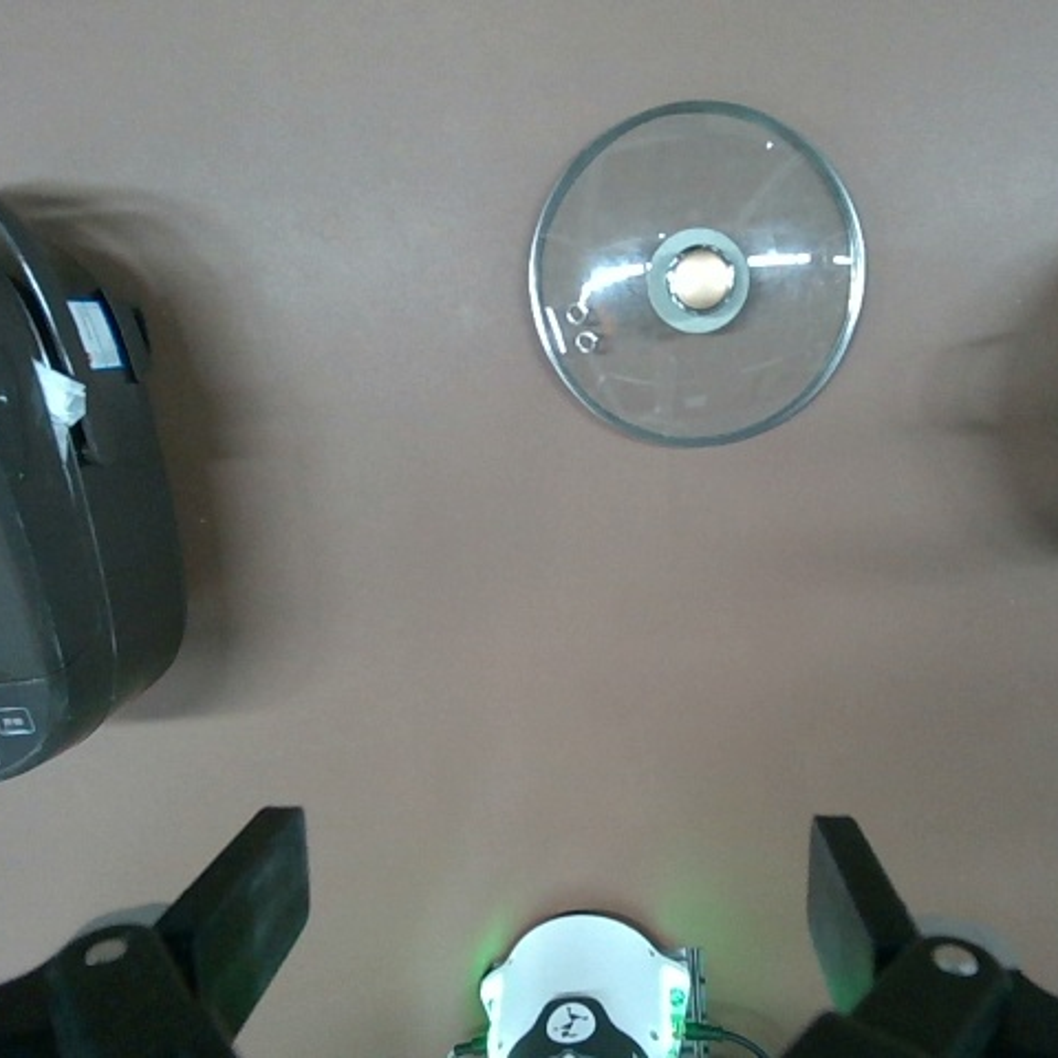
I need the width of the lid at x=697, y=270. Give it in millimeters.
Roughly 241 mm

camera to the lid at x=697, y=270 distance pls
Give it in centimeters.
Roughly 56.8 cm

